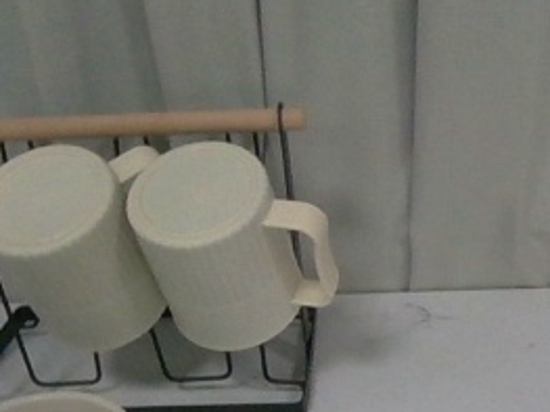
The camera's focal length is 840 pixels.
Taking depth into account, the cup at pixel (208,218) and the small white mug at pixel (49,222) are 3.2 inches apart.
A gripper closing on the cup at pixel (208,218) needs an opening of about 3.5 inches.
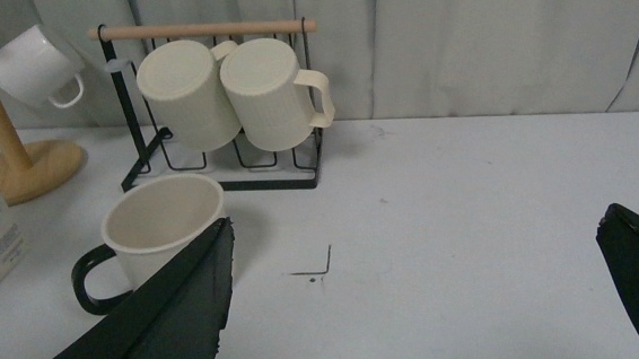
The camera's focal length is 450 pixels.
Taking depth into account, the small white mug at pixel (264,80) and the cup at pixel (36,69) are 10.9 inches apart.
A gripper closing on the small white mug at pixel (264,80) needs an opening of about 3.5 inches.
